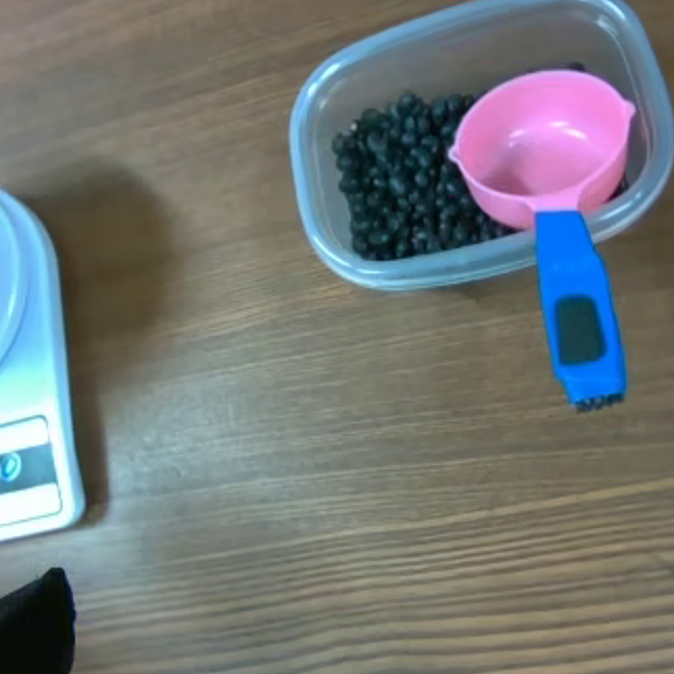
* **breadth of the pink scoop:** 7.4 centimetres
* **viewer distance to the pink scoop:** 31.9 centimetres
